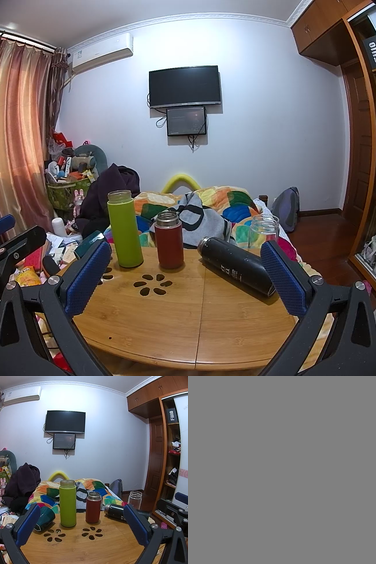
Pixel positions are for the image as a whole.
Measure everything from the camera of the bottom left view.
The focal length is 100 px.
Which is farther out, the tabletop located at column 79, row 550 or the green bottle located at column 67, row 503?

the green bottle

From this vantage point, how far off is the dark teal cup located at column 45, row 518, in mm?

319 millimeters

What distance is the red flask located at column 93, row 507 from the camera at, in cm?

37.1 centimeters

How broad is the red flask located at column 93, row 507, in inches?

2.5 inches

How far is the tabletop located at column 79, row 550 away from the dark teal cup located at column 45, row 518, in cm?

16.4 centimeters

